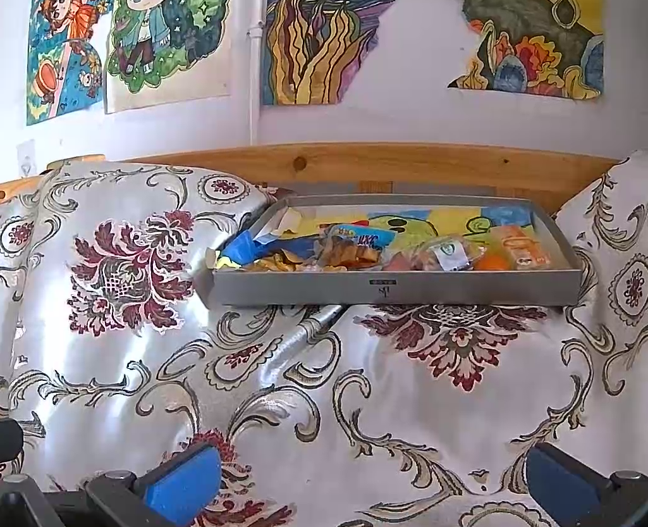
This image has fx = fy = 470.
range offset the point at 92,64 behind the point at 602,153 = 0.16 m
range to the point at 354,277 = 0.42 m
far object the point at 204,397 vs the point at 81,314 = the point at 81,314
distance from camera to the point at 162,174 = 0.58 m
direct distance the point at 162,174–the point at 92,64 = 0.41 m
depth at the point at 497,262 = 0.41 m
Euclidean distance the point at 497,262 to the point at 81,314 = 0.40 m
